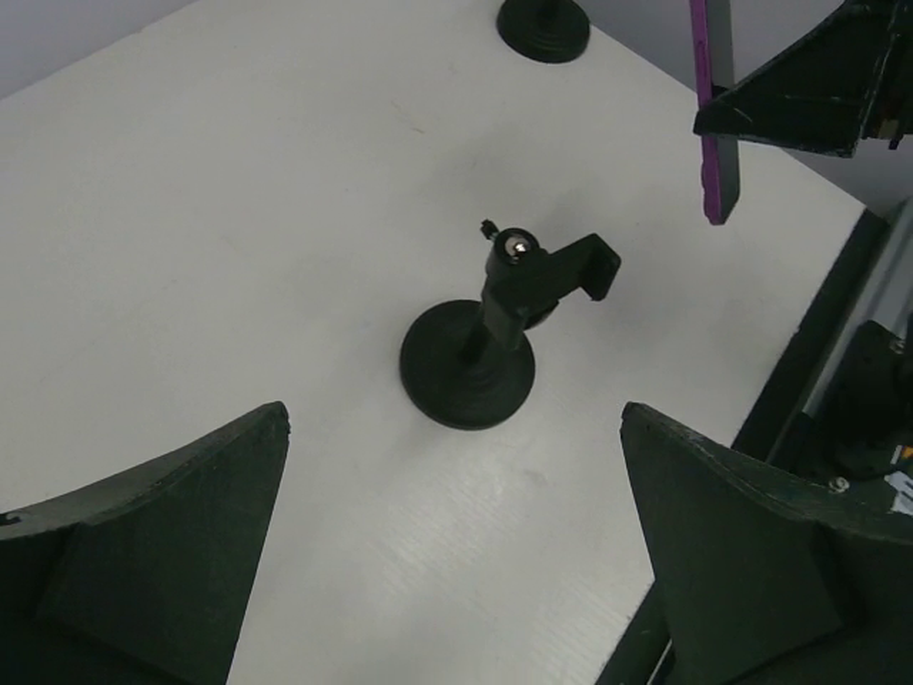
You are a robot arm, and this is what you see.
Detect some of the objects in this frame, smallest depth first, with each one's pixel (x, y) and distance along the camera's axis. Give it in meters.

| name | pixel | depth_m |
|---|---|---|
| black round base | [458, 394] | 0.443 |
| black phone stand | [465, 364] | 0.452 |
| black round base | [555, 32] | 0.641 |

